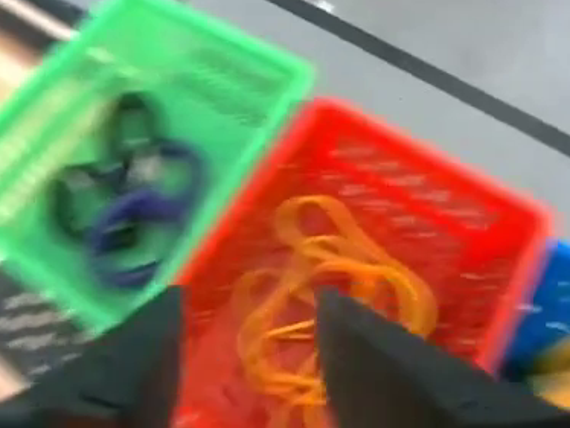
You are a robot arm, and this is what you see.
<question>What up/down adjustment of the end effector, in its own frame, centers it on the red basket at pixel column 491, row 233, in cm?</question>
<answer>down 2.7 centimeters</answer>
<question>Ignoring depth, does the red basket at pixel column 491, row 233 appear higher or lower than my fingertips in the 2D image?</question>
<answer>higher</answer>
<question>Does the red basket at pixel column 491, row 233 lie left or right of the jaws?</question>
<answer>right</answer>
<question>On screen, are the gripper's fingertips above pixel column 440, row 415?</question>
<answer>yes</answer>
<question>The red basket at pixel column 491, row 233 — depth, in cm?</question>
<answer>about 21.9 centimeters</answer>
